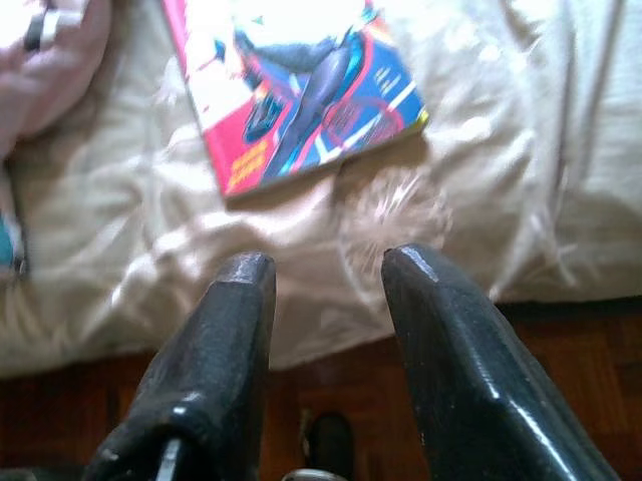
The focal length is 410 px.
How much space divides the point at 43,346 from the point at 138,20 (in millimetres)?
285

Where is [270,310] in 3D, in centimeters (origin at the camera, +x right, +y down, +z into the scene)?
(-1.0, 1.5, 8.1)

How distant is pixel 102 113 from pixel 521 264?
358 millimetres

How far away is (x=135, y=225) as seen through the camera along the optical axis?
1.004 feet

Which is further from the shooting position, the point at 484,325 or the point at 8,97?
the point at 8,97

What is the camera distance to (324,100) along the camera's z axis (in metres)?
0.295

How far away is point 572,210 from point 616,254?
0.214 feet

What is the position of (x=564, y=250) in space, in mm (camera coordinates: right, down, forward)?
(205, 12, 335)

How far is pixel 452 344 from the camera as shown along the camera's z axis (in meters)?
0.063

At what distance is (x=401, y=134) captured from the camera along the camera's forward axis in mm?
293

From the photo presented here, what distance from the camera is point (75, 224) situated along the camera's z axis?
0.303m

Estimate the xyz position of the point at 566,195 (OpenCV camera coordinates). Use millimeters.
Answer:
(194, -32, 313)

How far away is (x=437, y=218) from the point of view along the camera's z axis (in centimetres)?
30.9

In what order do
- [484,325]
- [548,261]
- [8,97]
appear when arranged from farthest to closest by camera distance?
1. [548,261]
2. [8,97]
3. [484,325]

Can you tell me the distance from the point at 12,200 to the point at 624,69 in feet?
1.534

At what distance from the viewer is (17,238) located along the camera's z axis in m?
0.288

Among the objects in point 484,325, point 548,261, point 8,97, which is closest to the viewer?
point 484,325

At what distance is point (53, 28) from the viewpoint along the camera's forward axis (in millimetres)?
267

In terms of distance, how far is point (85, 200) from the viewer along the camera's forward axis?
0.303 meters

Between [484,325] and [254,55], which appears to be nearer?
[484,325]

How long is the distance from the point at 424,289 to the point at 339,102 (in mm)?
244

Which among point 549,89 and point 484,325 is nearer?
point 484,325

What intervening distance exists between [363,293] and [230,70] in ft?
0.655
